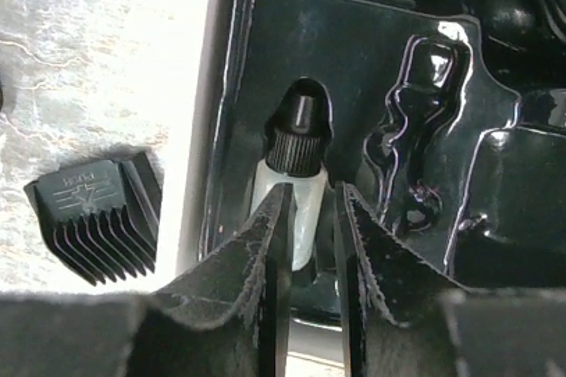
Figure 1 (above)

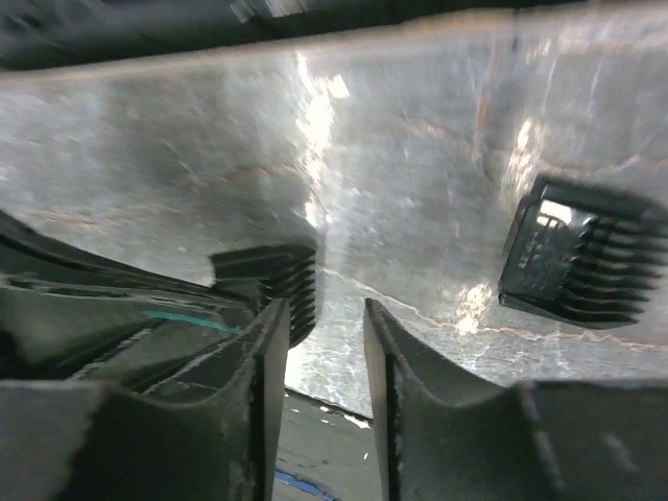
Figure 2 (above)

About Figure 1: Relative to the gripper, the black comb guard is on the left.
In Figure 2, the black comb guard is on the right.
